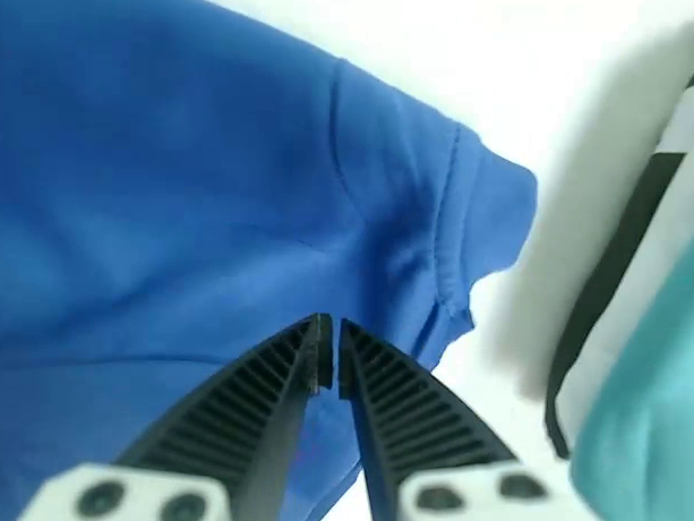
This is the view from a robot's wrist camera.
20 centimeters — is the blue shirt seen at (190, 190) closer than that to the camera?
yes
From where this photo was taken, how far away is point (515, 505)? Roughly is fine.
7 centimeters
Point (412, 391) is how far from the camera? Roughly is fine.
10 centimeters
